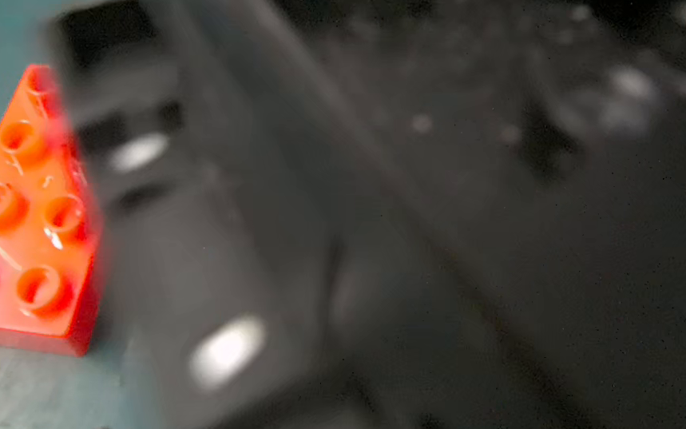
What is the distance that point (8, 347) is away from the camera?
130 mm

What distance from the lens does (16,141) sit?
0.13 meters

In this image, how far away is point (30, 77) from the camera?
0.442ft

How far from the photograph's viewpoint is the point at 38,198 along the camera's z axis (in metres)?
0.12

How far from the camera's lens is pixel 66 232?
120 millimetres
